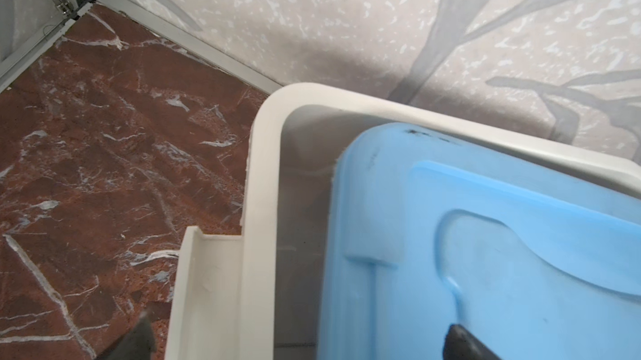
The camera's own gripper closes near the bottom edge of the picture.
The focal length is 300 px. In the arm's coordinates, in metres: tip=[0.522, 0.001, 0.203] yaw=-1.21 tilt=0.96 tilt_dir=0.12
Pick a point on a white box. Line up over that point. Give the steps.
White box: pixel (258, 192)
Spot straight below the gripper: (282, 344)
Gap right in the picture ≈ -0.010 m
Gap up in the picture ≈ 0.052 m
Picture right, in the arm's axes = (cos(yaw), sin(yaw)) = (cos(-1.21), sin(-1.21)) = (0.353, -0.936)
Picture up, in the arm's axes = (-sin(yaw), cos(yaw)) = (0.936, 0.353)
Move = gap right × picture right + gap up × picture up = -0.010 × (0.353, -0.936) + 0.052 × (0.936, 0.353) = (0.045, 0.028) m
Target = tip + move = (0.522, 0.001) + (0.045, 0.028) = (0.567, 0.029) m
Distance to move = √(0.045² + 0.028²) = 0.053 m
Lined up before the move (within 0.02 m)? 0.053 ≥ 0.02, so no
